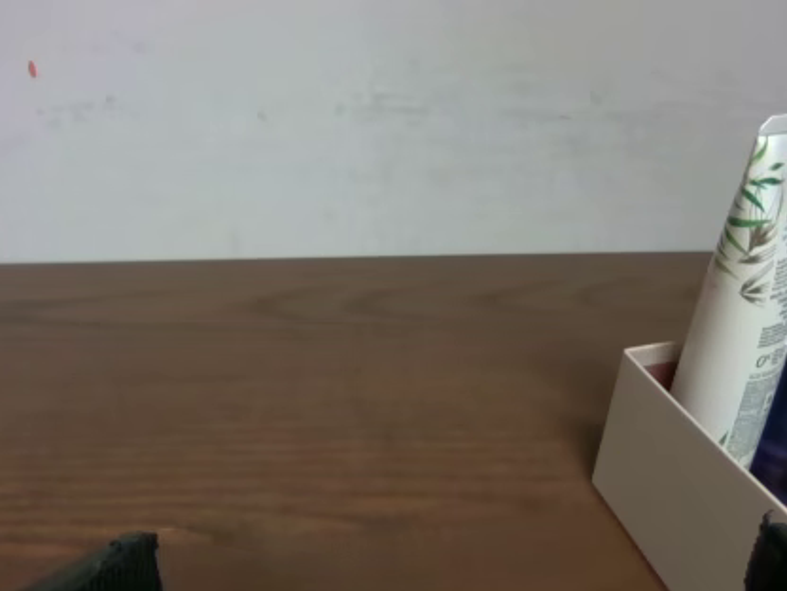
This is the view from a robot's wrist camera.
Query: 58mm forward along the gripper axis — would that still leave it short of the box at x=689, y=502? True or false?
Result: True.
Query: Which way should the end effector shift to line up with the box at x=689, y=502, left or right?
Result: right
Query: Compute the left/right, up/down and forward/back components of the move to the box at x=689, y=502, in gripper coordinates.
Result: Right: 109mm / down: 111mm / forward: 141mm.
